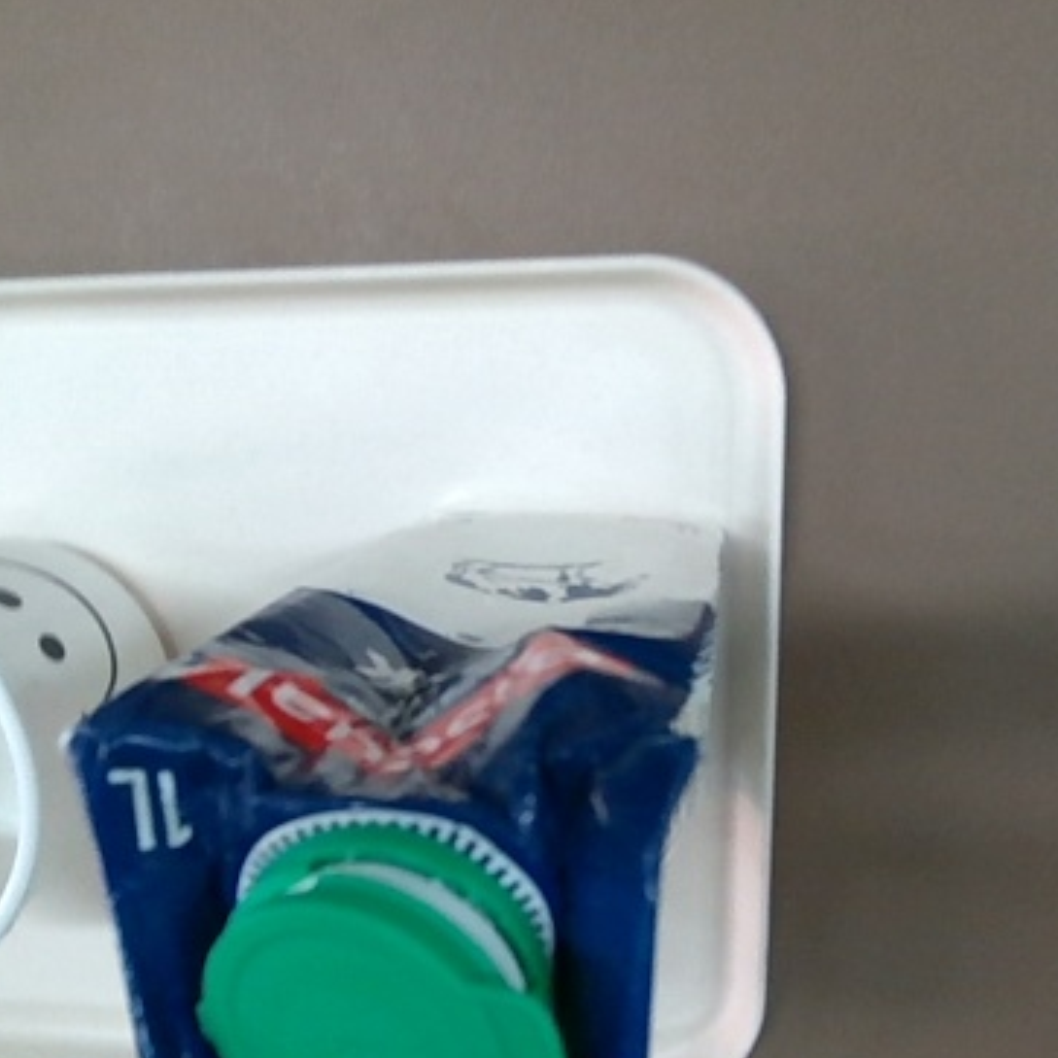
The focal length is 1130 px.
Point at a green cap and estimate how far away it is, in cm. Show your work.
Position in the image: (377, 1018)
Opposite edges: (199, 1014), (547, 985)
Span in the image = sqrt((547 - 199)^2 + (1014 - 985)^2) = 349 px
Physical span ≈ 3.0 cm
Depth = focal length * physical span / span in the image = 1130 * 3.0 / 349 = 9.7 cm
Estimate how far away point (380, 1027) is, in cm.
9.0
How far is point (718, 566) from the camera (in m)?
0.275
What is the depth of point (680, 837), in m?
0.297
